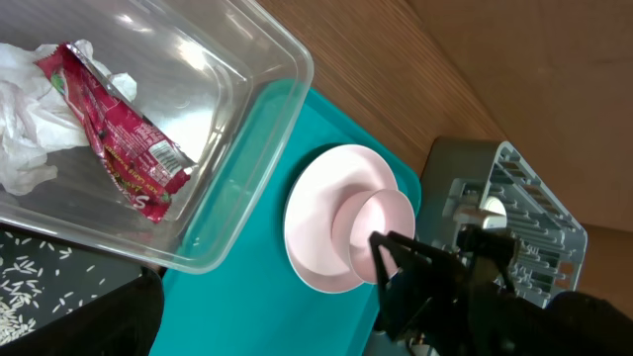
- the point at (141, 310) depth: 84 millimeters.
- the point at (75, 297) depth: 262 millimeters.
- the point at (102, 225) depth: 267 millimeters.
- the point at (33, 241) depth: 242 millimeters.
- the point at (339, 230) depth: 403 millimeters.
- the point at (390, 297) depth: 307 millimeters.
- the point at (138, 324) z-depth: 83 millimeters.
